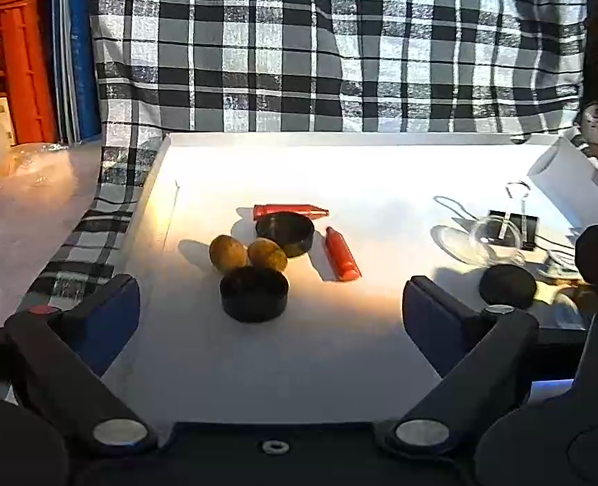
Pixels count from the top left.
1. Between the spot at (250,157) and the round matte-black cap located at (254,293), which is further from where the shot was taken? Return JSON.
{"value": "spot at (250,157)"}
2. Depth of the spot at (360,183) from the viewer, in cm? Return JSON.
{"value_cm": 34.9}
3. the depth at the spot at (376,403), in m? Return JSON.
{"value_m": 0.213}
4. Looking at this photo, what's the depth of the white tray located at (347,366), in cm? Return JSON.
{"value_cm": 23.0}
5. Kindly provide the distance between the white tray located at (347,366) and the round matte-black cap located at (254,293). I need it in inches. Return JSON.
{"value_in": 2.3}
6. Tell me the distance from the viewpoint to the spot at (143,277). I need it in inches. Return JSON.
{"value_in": 10.0}
